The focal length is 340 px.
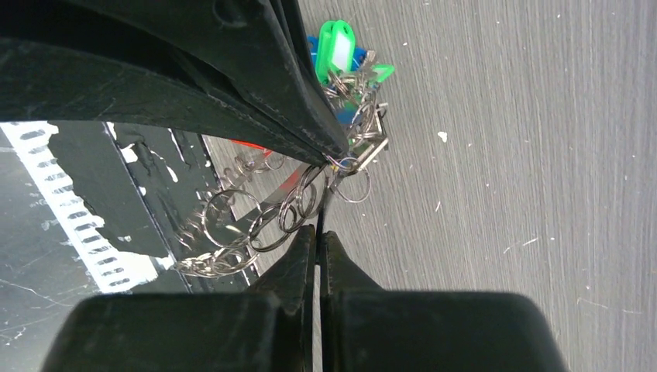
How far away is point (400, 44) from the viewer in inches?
10.24

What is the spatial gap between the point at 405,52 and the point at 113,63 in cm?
24.8

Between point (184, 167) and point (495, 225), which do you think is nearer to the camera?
point (184, 167)

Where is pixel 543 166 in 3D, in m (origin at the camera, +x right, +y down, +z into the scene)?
(0.208, -0.023, 0.315)

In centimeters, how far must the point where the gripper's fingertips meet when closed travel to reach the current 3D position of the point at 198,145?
15.6

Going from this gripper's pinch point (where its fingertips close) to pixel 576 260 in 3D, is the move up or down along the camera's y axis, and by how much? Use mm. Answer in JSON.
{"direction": "down", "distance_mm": 57}

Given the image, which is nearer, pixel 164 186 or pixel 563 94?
pixel 164 186

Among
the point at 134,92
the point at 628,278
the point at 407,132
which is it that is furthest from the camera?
the point at 628,278

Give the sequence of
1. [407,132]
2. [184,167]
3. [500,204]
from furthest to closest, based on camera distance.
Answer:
[500,204] → [407,132] → [184,167]

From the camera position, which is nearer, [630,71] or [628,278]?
[630,71]

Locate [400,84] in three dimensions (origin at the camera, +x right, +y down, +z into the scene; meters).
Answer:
(0.062, -0.085, 0.270)

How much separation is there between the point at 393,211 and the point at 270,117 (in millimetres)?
231

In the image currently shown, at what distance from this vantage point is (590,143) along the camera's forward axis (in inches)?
12.40

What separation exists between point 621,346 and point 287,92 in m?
0.548

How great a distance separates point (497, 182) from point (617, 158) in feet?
0.419

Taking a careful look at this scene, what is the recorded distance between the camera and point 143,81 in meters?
0.060

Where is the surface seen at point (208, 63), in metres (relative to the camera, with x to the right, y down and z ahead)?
(-0.022, -0.024, 0.064)

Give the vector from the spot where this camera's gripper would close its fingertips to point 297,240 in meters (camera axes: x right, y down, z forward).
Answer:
(-0.007, 0.000, -0.031)

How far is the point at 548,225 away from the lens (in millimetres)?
338

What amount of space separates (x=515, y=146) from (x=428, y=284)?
0.510 feet

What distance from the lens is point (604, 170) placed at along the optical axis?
0.327m

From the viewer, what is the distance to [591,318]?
39.0cm

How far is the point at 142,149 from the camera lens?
0.833ft

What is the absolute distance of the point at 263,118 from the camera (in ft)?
0.294

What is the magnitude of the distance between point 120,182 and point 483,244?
33.0cm

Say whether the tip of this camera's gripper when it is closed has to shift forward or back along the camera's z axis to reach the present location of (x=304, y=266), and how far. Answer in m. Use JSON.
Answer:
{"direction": "back", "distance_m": 0.056}

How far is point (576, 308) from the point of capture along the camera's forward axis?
38.1 centimetres
